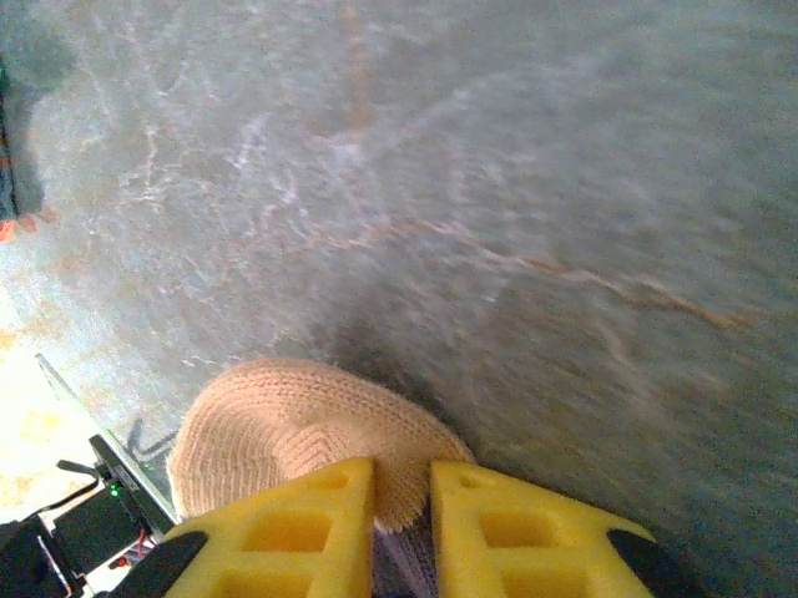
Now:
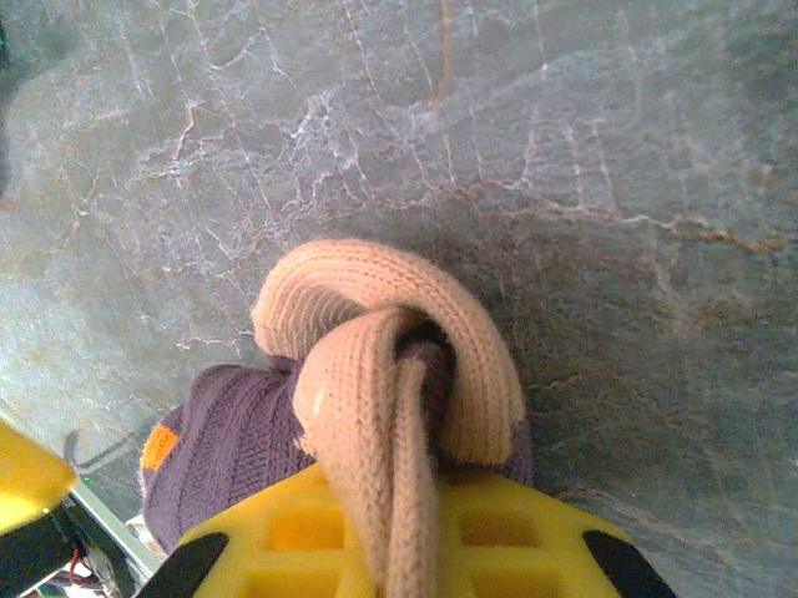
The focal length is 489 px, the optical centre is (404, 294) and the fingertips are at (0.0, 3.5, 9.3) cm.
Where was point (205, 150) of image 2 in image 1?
[169, 177]
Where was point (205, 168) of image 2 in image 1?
[173, 195]
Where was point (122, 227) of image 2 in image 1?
[122, 248]
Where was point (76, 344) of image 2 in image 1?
[111, 350]
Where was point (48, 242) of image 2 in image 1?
[73, 257]
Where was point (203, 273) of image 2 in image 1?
[190, 297]
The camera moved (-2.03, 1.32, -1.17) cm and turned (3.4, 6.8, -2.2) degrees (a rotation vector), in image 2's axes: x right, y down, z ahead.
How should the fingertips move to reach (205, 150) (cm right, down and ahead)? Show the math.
Same point in image 1: (169, 177)
Lens distortion: small
Without the rotation = (169, 177) rotated by (-3.4, -6.8, 2.2) degrees = (101, 190)
Parallax in x = 101 - 205 = -104 px
Pixels from centre = 101 - 404 = -303 px
Depth = (focal length * move right - pixels from centre * move ahead) / parallax = (489 * (-2.03) - (-303) * (-1.17)) / (-104) = (-992.67 - 354.51) / (-104) = -1347.18 / (-104) = 13.0 cm
Right of the camera = (x - centre x) * depth / focal length = (205 - 404) * 13.0 / 489 = -5.3 cm
Down from the camera = (y - centre y) * depth / focal length = (150 - 294) * 13.0 / 489 = -3.8 cm
From the fingertips = (right, down, depth) - fingertips = (-5.3, -3.8, 13.0) - (0.0, 3.5, 9.3) = (-5.3, -7.3, 3.7) cm
Between the fingers? no
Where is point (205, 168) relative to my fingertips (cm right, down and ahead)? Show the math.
Same point in image 1: (173, 195)
Lens distortion: small
Without the rotation = (173, 195) rotated by (-3.4, -6.8, 2.2) degrees = (104, 209)
Parallax in x = 104 - 205 = -101 px
Pixels from centre = 104 - 404 = -300 px
Depth = (focal length * move right - pixels from centre * move ahead) / parallax = (489 * (-2.03) - (-300) * (-1.17)) / (-101) = (-992.67 - 351) / (-101) = -1343.67 / (-101) = 13.3 cm
Right of the camera = (x - centre x) * depth / focal length = (205 - 404) * 13.3 / 489 = -5.4 cm
Down from the camera = (y - centre y) * depth / focal length = (168 - 294) * 13.3 / 489 = -3.4 cm
From the fingertips = (right, down, depth) - fingertips = (-5.4, -3.4, 13.3) - (0.0, 3.5, 9.3) = (-5.4, -6.9, 4.0) cm
Between the fingers? no
